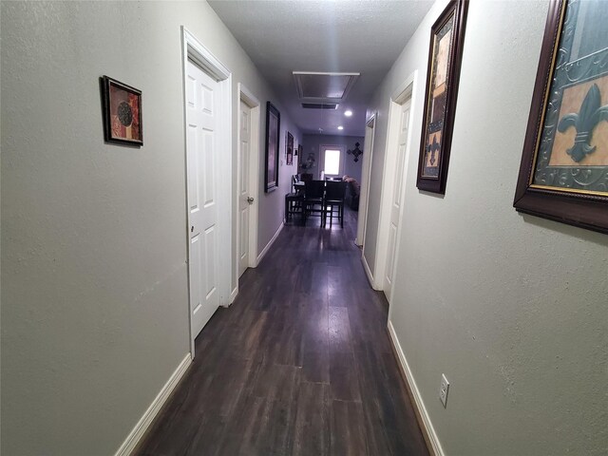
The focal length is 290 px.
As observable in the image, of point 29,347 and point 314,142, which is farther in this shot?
point 314,142

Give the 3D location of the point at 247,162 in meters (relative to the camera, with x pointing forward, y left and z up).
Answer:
(3.24, 0.64, 0.73)

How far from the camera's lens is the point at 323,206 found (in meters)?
6.43

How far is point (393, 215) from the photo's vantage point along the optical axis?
279 cm

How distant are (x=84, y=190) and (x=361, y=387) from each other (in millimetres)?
1746

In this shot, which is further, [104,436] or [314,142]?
[314,142]

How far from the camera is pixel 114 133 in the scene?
1.07m

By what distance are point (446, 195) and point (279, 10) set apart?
1.63 m

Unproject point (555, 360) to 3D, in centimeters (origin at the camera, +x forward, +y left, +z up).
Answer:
(69, -60, -32)

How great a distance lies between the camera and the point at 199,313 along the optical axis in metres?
2.20

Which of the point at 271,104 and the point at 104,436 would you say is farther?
the point at 271,104

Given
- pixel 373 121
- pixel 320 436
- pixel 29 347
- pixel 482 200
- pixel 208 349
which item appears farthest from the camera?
pixel 373 121

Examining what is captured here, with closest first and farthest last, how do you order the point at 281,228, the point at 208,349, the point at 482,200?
1. the point at 482,200
2. the point at 208,349
3. the point at 281,228

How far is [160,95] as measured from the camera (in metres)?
1.38

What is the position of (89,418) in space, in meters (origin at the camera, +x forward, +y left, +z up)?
(1.05, 0.78, -0.70)

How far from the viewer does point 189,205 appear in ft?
5.74

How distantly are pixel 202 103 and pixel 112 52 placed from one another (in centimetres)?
103

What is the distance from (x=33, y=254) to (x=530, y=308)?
1.37 m

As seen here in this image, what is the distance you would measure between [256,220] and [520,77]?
298 cm

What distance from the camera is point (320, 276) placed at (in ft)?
11.5

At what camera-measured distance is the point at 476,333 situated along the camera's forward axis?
105 centimetres

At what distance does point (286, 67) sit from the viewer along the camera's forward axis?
308 cm

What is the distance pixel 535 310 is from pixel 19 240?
1.38 m
